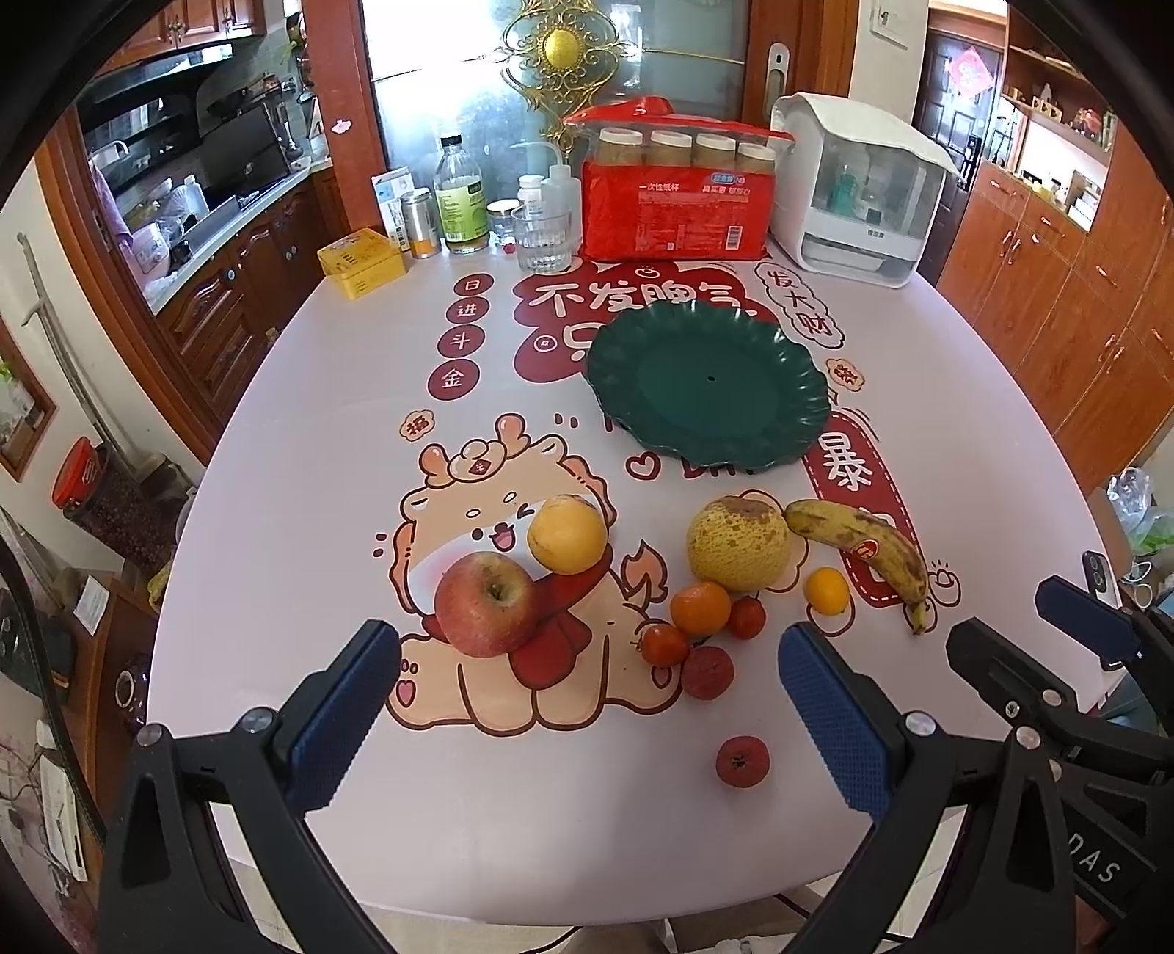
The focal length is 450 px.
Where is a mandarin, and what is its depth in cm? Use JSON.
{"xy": [700, 608], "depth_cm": 26.8}
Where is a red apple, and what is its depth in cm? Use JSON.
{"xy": [486, 604], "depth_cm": 25.0}
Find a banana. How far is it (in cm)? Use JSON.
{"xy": [866, 547], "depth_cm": 29.8}
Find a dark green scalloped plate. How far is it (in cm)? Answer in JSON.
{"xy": [709, 381], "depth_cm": 41.9}
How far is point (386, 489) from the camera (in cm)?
36.3
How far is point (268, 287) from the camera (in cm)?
127.9
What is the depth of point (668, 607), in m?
0.303
